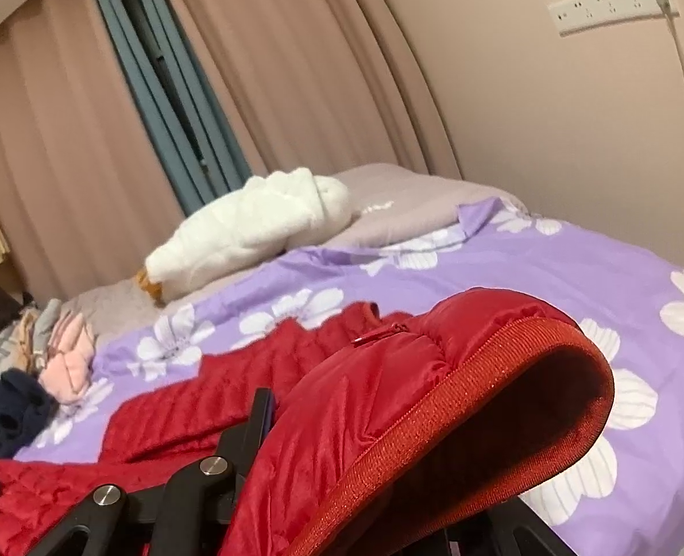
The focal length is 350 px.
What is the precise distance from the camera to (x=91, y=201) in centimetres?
130.8

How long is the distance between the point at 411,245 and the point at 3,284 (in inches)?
76.26

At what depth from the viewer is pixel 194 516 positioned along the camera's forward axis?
0.055 m

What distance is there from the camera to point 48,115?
1.130 metres

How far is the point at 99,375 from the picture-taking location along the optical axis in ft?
2.348

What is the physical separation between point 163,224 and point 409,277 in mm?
1221

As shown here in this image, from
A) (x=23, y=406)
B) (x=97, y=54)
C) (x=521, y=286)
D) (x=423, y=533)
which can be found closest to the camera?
(x=423, y=533)

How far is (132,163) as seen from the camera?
51.36 inches

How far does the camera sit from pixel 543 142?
96.1 cm

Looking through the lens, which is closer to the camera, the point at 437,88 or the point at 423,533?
the point at 423,533

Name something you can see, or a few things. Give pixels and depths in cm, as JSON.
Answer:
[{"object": "bedspread", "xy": [587, 281], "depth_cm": 39.6}]

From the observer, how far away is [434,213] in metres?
0.754

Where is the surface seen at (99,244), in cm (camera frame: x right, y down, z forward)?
(-111.0, -17.8, 136.9)

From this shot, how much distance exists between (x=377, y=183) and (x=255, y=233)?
514 mm

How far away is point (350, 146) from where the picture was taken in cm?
145.8

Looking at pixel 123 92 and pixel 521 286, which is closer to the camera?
pixel 521 286

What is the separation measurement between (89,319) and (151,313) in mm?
497

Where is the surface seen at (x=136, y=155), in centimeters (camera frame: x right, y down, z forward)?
(-86.7, -55.6, 129.6)
